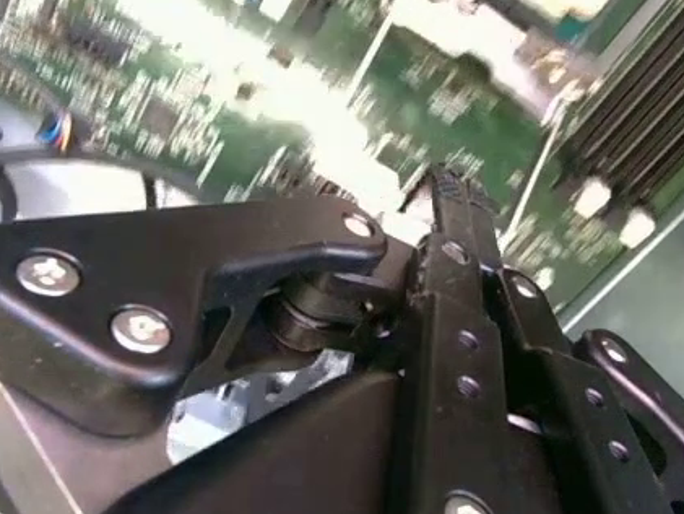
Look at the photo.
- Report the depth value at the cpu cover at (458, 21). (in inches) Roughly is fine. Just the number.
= 7
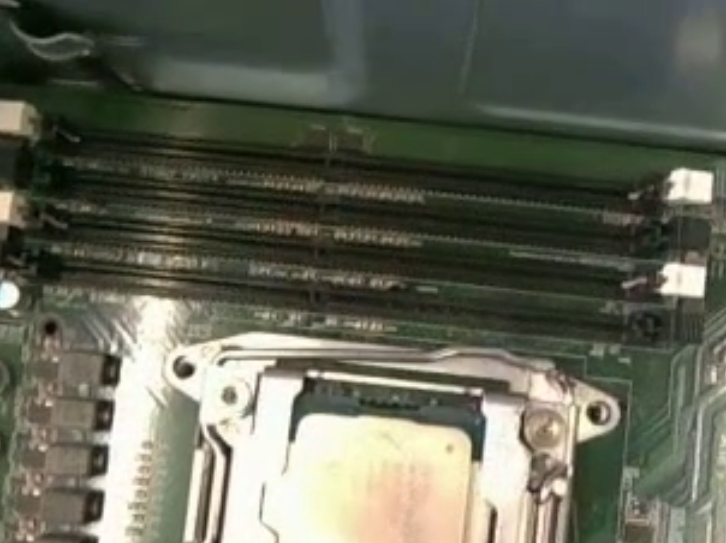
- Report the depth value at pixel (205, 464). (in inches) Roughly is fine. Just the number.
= 8
